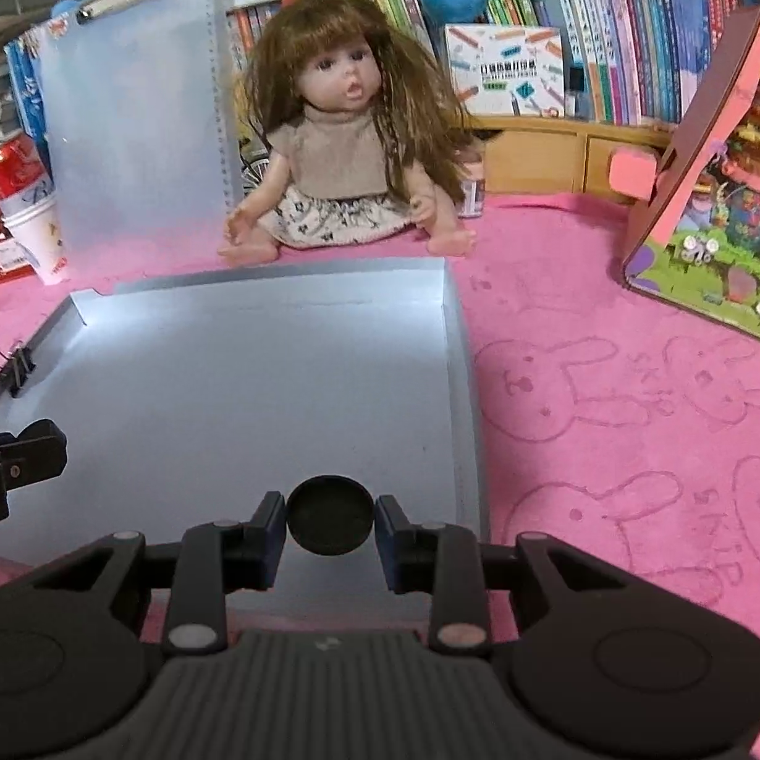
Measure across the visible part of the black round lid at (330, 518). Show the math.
True span ≈ 2.9 cm
Opposite edges: (330, 475), (330, 555)
Apparent span = 555 − 475 = 80 px
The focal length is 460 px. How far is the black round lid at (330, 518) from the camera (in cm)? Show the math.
Distance from the camera = focal length × true span / apparent span = 460 × 2.9 / 80 = 16.7 cm
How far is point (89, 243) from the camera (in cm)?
42.7
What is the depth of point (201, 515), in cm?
20.9
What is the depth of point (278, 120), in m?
0.347
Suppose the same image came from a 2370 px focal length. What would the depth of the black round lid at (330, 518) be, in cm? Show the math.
Distance from the camera = focal length × true span / apparent span = 2370 × 2.9 / 80 = 85.9 cm
